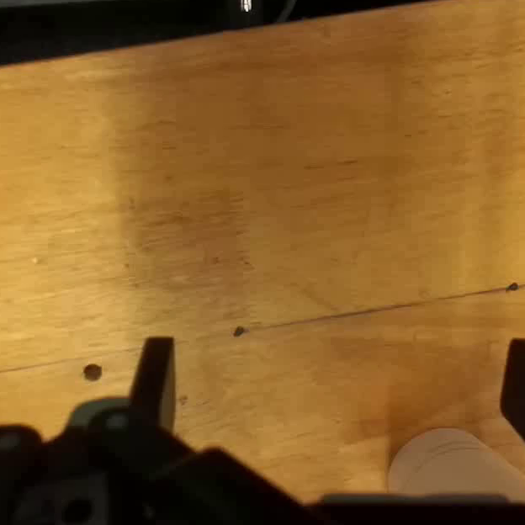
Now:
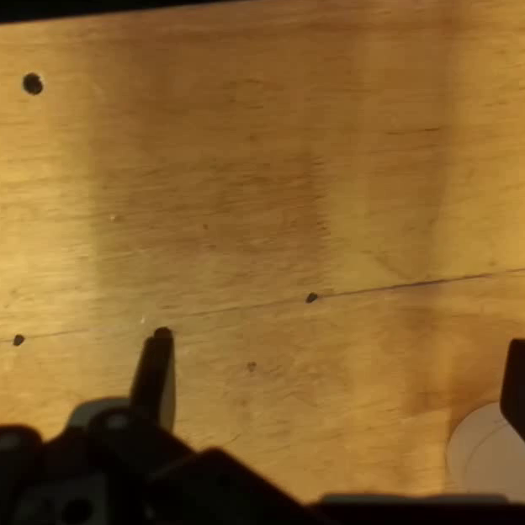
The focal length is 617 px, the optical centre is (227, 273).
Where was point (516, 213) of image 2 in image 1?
[444, 241]
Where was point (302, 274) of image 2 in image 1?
[228, 309]
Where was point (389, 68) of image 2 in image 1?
[302, 104]
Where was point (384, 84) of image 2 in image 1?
[298, 120]
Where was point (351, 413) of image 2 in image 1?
[288, 443]
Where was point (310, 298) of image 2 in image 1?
[238, 331]
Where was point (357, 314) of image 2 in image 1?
[287, 345]
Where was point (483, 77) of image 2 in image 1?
[400, 108]
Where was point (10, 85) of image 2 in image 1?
out of view
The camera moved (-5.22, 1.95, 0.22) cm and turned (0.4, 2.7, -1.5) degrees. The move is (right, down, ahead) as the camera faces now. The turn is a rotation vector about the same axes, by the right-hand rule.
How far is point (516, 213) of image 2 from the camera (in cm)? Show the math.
In image 1: (444, 241)
Lens distortion: small
Without the rotation = (444, 241) rotated by (-0.4, -2.7, 1.5) degrees = (412, 251)
Parallax in x = 412 - 516 = -104 px
Pixels from centre = 412 - 227 = 185 px
Depth = (focal length · move right - pixels from centre · move ahead) / parallax = (617 · (-5.22) - 185 · 0.22) / (-104) = (-3220.74 - 40.7) / (-104) = -3261.44 / (-104) = 31.4 cm
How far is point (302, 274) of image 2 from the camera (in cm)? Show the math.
In image 1: (228, 309)
Lens distortion: small
Without the rotation = (228, 309) rotated by (-0.4, -2.7, 1.5) degrees = (198, 313)
Parallax in x = 198 - 302 = -104 px
Pixels from centre = 198 - 227 = -29 px
Depth = (focal length · move right - pixels from centre · move ahead) / parallax = (617 · (-5.22) - (-29) · 0.22) / (-104) = (-3220.74 - (-6.38)) / (-104) = -3214.36 / (-104) = 30.9 cm
